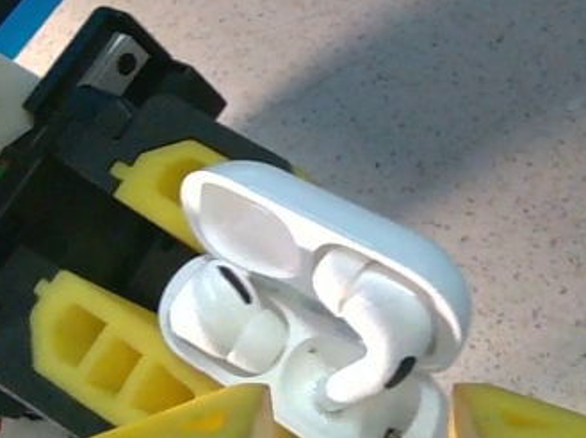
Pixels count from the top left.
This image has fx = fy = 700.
In this gripper-camera shot, is the charging case at (266, 223) positioned more than 18 millimeters from the fingertips, measured point to point?
a. Yes
b. No
=> a
With respect to the white earbud at (223, 317), what is the relative position of the charging case at (266, 223) along the camera's left/right, up/down and forward/back axes?
=> right: 8 millimeters / up: 17 millimeters / back: 1 millimeter
